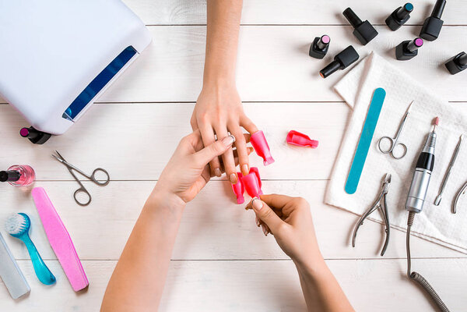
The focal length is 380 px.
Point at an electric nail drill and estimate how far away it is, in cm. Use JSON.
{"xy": [422, 175], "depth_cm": 57.2}
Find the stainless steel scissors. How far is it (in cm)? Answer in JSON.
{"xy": [85, 175], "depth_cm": 60.6}
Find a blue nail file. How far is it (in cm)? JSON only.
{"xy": [365, 140], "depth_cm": 60.0}
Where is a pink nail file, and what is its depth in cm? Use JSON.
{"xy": [60, 239], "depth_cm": 59.5}
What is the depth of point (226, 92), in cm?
56.0
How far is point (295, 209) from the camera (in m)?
0.531
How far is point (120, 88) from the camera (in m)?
0.619
